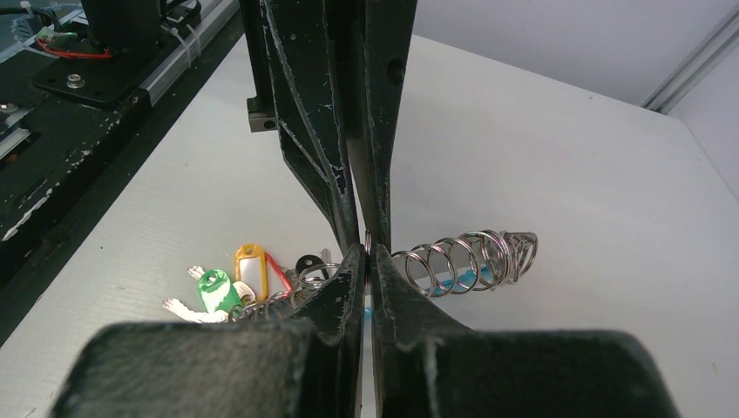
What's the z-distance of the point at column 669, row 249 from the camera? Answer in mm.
406 mm
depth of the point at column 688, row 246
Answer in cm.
41.8 cm
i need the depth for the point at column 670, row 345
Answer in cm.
32.7 cm
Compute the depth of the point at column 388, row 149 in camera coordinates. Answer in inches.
6.0 in
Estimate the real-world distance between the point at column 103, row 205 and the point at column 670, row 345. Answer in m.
0.490 m
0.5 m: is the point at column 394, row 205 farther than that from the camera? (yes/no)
no
